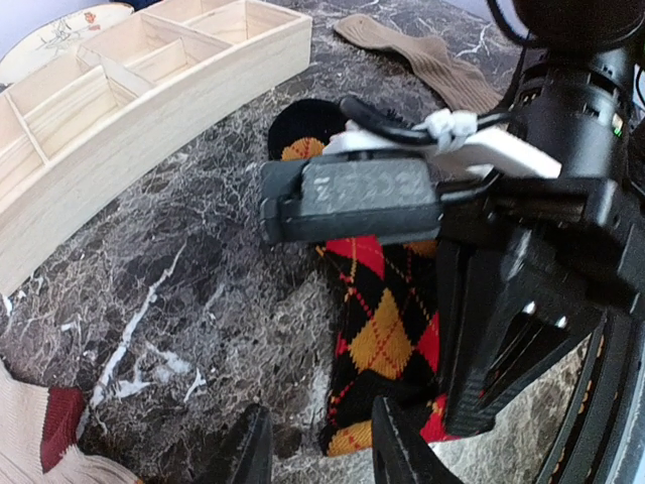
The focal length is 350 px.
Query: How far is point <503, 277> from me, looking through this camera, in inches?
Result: 3.8 in
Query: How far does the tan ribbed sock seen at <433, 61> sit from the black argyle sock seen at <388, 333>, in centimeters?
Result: 27.8 cm
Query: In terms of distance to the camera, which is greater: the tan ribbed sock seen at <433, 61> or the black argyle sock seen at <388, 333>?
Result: the tan ribbed sock
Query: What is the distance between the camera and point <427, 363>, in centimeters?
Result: 15.8 cm
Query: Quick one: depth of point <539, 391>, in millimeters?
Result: 158 mm
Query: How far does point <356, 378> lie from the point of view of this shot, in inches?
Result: 6.1 in
